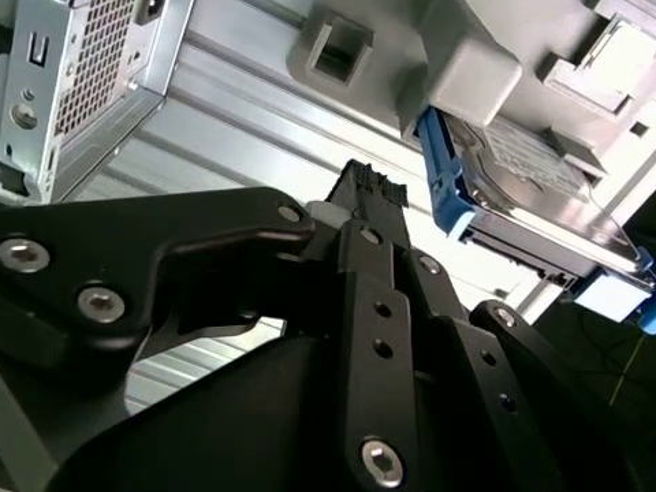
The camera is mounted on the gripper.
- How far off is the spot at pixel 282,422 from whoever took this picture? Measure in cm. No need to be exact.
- ~7 centimeters
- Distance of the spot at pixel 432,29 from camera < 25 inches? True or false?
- true
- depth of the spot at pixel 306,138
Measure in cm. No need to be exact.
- ~38 centimeters
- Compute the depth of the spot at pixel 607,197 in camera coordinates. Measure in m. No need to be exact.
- ~0.38 meters
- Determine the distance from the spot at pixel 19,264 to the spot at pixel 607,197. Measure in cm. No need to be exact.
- ~40 centimeters
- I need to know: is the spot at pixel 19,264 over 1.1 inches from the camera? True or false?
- true
